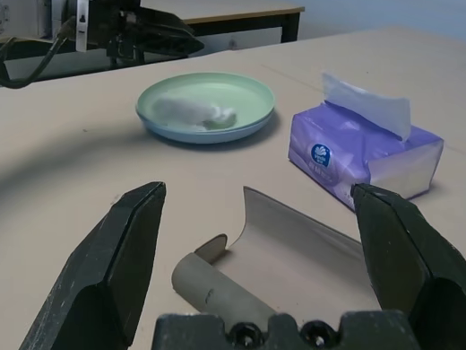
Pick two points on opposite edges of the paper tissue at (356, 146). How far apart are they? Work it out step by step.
Physical size ≈ 14.7 cm
Endpoints: (291, 126), (434, 171)
Size in the image = sqrt((434 - 291)^2 + (171 - 126)^2) = 150 px
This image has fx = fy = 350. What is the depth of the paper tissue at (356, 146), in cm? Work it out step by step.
Distance = focal length * physical size / size in the image = 350 * 14.7 / 150 = 34.3 cm
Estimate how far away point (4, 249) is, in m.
0.282
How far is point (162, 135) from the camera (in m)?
0.437
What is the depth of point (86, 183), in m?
0.361
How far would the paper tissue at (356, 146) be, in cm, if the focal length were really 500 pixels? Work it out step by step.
Distance = focal length * physical size / size in the image = 500 * 14.7 / 150 = 49.0 cm
